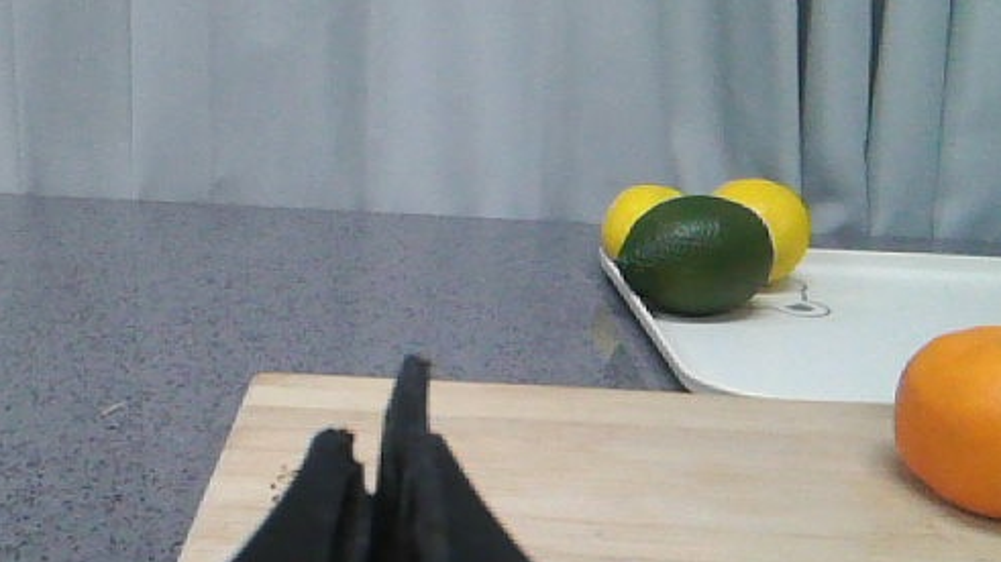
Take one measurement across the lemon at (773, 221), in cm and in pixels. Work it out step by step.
True span: about 5.8 cm
Opposite edges: (748, 180), (798, 260)
Apparent span = sqrt((798 - 748)^2 + (260 - 180)^2) = 94 px
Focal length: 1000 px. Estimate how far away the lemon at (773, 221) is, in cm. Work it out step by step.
Depth = focal length * true span / apparent span = 1000 * 5.8 / 94 = 61.7 cm
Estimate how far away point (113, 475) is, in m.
0.362
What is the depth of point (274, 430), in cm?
36.5
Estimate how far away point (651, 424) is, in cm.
38.6
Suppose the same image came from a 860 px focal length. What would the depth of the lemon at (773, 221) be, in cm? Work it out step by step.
Depth = focal length * true span / apparent span = 860 * 5.8 / 94 = 53.1 cm
